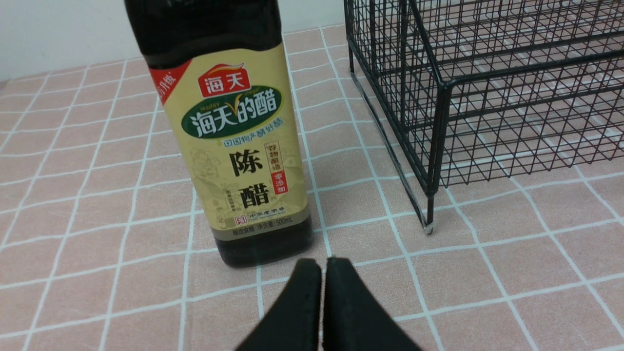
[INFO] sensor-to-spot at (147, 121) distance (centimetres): 44.2
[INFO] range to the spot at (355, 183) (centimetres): 34.3
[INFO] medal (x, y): not in the image
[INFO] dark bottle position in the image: (228, 131)
